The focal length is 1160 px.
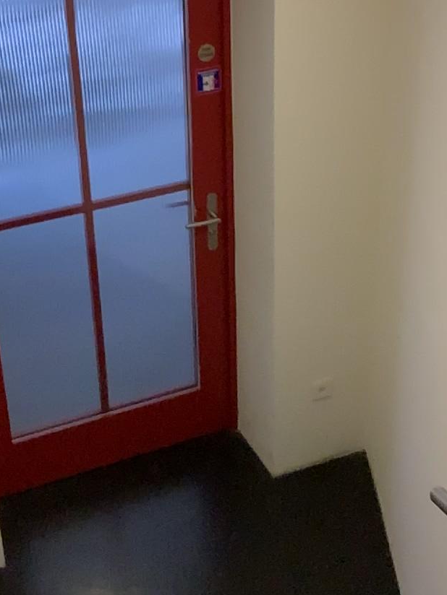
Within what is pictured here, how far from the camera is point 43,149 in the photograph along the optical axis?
3.74 m

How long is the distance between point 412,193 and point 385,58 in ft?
1.63

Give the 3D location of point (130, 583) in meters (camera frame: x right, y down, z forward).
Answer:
(-0.31, 0.96, 3.95)

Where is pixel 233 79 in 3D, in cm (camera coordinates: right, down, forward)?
(3, -72, 377)

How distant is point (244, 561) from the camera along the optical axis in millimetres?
4040

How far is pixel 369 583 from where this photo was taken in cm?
394

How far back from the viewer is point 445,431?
2.99m

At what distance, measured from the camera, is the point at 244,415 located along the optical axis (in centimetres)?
436

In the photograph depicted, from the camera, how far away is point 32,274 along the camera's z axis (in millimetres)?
3949

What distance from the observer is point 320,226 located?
381 cm

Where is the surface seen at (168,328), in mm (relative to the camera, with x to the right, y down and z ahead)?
(-205, 116, 4317)

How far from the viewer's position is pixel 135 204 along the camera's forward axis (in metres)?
4.01

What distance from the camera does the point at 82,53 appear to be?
3.61 meters
